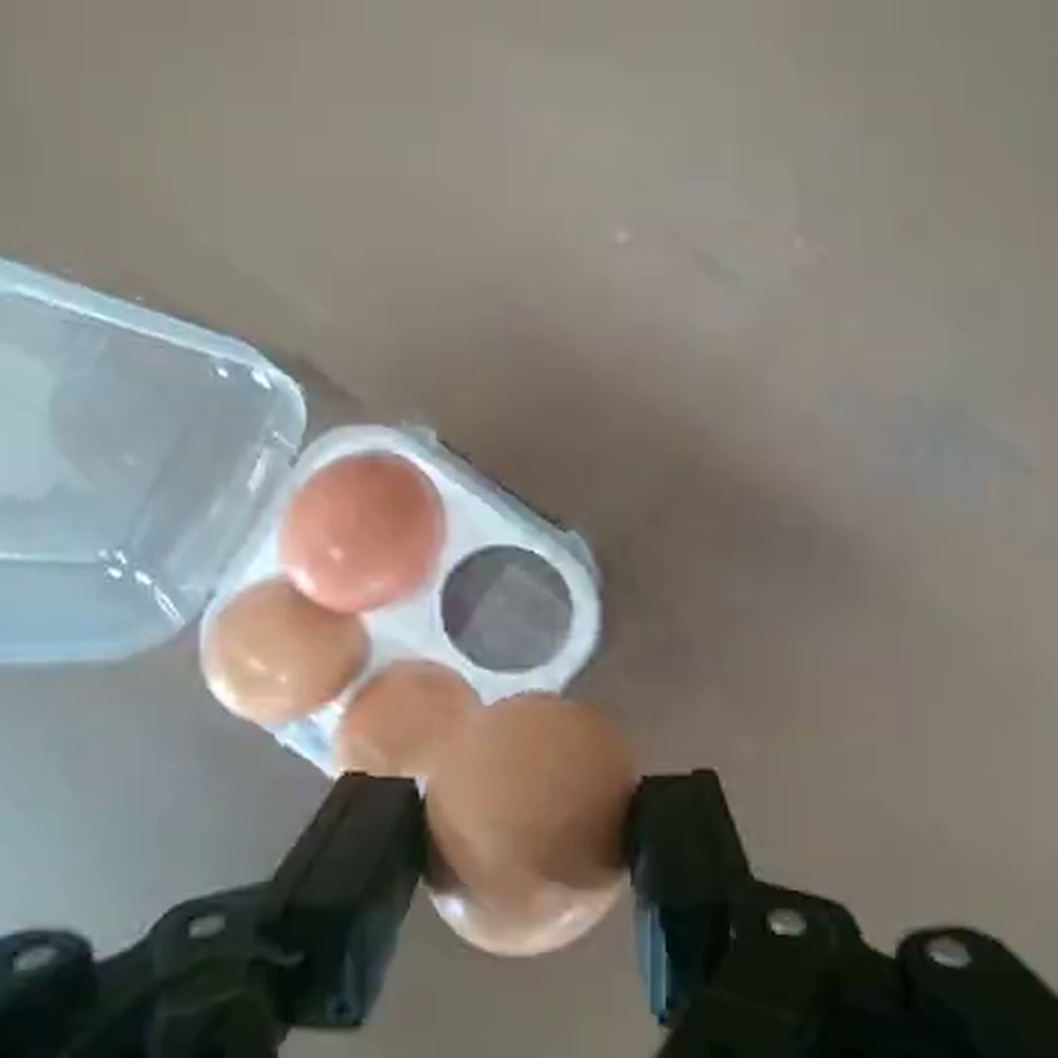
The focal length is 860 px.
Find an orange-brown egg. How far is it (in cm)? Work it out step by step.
Location: (281, 655)
Edges: (214, 621), (341, 688)
Apparent span = sqrt((341 - 214)^2 + (688 - 621)^2) = 144 px
Real span ≈ 4.0 cm
Depth = focal length * real span / apparent span = 860 * 4.0 / 144 = 23.9 cm
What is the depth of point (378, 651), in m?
0.262
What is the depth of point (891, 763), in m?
0.291
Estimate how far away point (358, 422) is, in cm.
27.5
